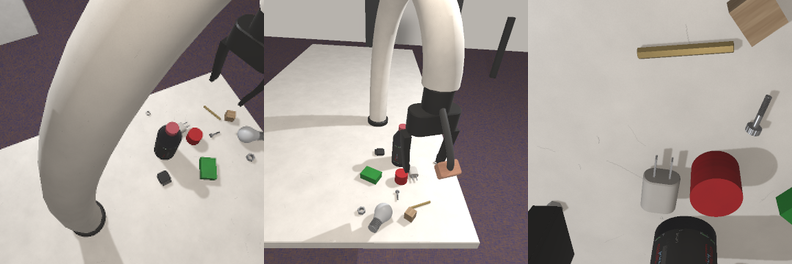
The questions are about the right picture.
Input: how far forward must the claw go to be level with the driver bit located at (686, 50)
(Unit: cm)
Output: 13
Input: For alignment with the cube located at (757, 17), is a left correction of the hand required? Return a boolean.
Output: False
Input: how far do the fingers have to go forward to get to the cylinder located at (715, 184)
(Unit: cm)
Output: 11
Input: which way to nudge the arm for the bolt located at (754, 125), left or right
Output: right
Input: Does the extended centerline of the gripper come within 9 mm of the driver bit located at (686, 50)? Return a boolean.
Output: False
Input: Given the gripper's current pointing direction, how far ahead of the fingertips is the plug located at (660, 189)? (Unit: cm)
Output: 13
